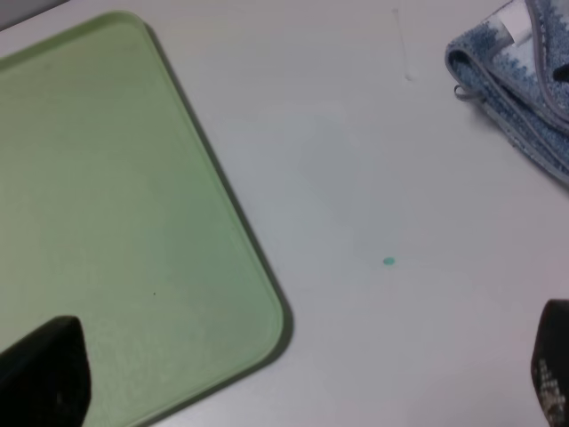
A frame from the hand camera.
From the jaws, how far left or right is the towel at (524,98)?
17.6 centimeters to the right
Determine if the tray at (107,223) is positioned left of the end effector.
Yes
